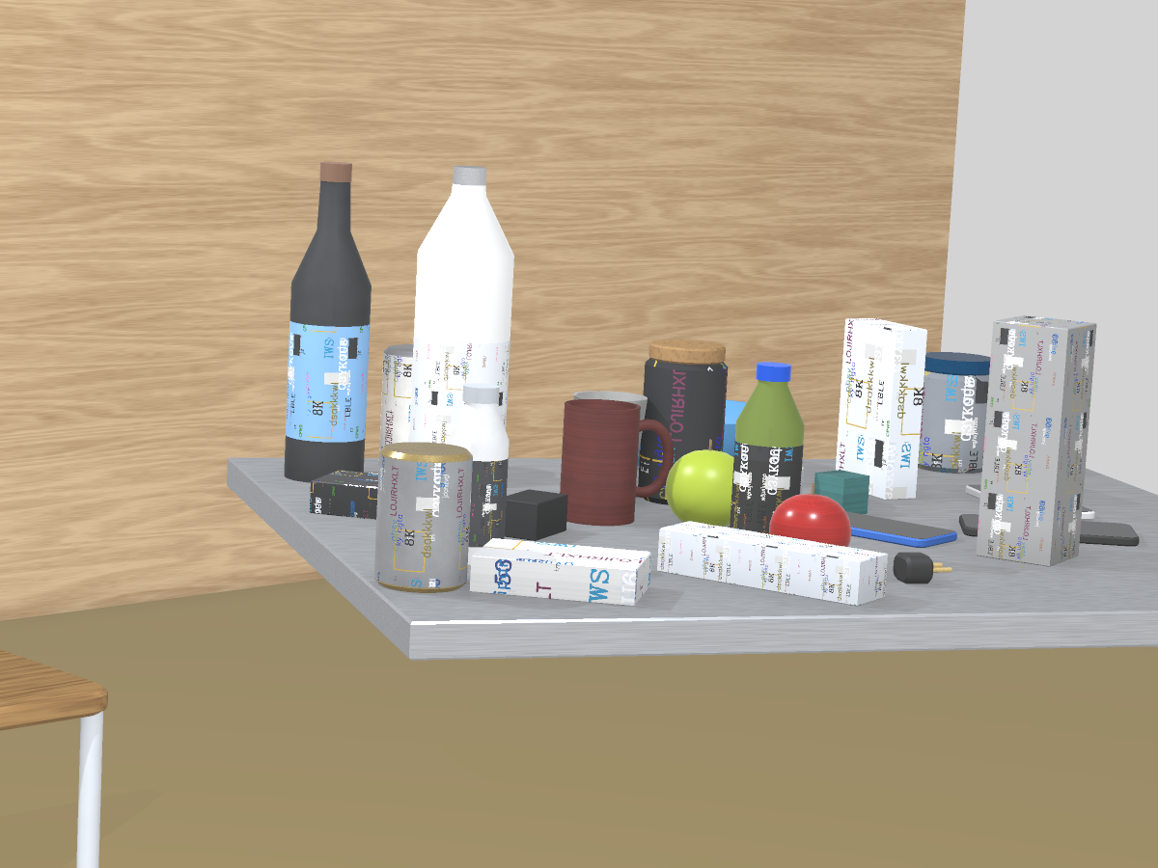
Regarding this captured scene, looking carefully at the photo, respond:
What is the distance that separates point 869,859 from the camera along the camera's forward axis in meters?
4.794

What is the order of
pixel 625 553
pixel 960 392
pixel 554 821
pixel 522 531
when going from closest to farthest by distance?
1. pixel 625 553
2. pixel 522 531
3. pixel 960 392
4. pixel 554 821

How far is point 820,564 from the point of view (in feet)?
7.876

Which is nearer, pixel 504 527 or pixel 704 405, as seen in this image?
pixel 504 527

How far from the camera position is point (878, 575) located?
2412 mm

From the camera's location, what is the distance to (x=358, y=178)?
667.0 centimetres

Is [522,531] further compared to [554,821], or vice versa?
[554,821]

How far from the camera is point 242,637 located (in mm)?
6138

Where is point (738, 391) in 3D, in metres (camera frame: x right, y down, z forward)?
(0.411, -0.110, 7.666)

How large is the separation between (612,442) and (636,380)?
4.728 meters

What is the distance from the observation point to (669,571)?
2.479 metres

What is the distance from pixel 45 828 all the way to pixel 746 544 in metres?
2.545

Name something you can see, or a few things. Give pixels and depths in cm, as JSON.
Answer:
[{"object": "bottle", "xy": [766, 450], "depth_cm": 254.0}, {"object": "box", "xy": [1035, 440], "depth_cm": 259.1}]

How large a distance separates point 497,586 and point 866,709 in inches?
138.77

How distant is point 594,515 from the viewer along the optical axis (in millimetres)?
2678

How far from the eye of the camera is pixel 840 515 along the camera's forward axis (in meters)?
2.503

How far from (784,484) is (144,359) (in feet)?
12.929

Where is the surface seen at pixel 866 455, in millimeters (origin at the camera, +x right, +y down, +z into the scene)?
(281, 21, 2922)
